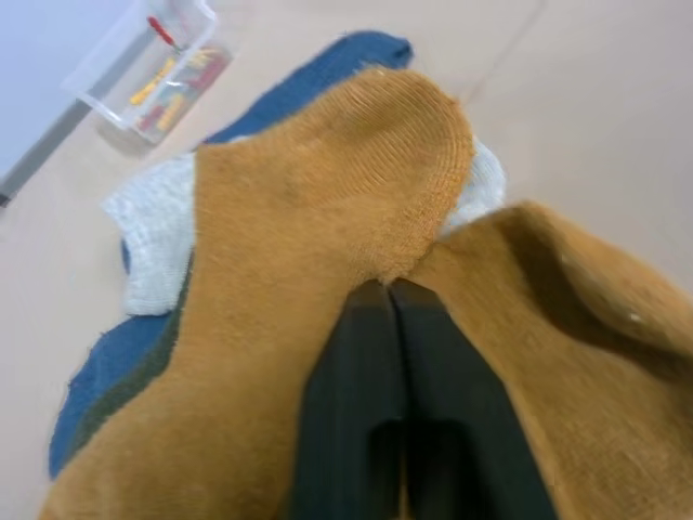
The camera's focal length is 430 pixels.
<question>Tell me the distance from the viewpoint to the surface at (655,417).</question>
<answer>76 mm</answer>
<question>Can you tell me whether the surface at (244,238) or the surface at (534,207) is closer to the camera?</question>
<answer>the surface at (534,207)</answer>
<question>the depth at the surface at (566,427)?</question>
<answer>80 mm</answer>
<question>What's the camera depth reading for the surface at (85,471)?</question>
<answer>87 mm</answer>
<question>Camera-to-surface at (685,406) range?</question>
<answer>75 mm</answer>
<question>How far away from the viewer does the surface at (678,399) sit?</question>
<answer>76 mm</answer>
